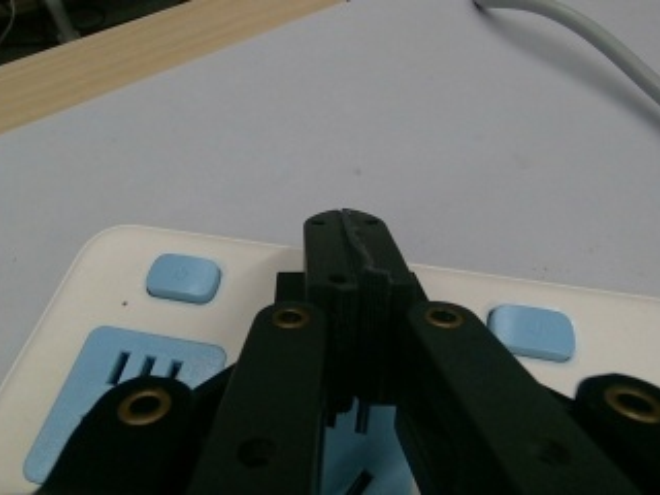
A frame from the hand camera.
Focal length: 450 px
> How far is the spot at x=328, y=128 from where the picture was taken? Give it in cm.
19.2 cm.
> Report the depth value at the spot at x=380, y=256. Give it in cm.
8.8 cm.
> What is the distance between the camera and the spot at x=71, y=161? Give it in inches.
7.1 in.
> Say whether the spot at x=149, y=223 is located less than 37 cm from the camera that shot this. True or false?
True.
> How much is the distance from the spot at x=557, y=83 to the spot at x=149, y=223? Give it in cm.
18.9 cm.
